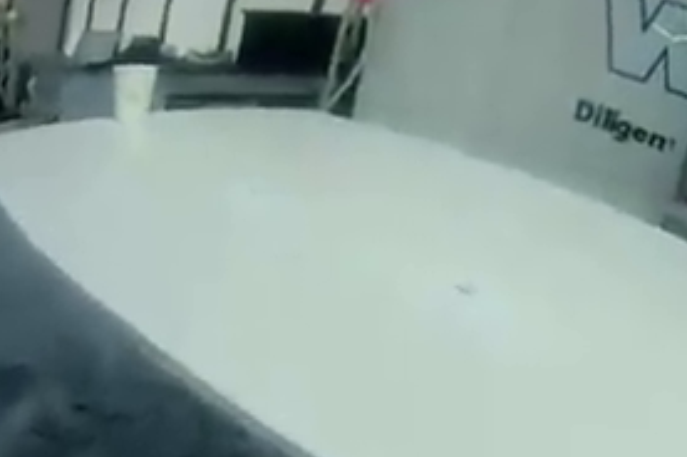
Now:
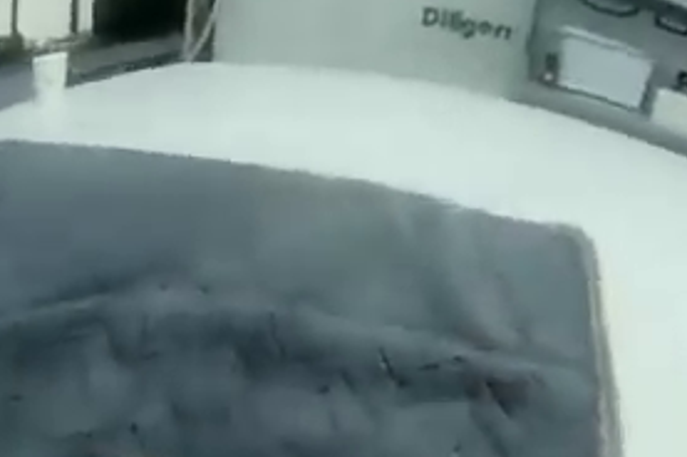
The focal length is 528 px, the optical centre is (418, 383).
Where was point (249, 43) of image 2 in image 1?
[393, 102]
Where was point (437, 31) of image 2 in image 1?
[589, 128]
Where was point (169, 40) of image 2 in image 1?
[311, 81]
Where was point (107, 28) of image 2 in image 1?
[251, 53]
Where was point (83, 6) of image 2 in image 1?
[233, 25]
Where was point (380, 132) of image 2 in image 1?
[532, 286]
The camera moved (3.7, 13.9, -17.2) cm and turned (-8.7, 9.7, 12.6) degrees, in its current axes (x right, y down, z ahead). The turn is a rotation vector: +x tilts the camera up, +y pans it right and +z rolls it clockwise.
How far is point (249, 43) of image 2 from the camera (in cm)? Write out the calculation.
Same point in image 1: (393, 102)
Lens distortion: too large to triangulate
Depth ≈ 230.3 cm
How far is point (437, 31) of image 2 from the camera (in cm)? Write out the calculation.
Same point in image 1: (589, 128)
Lens distortion: too large to triangulate
Depth ≈ 222.5 cm
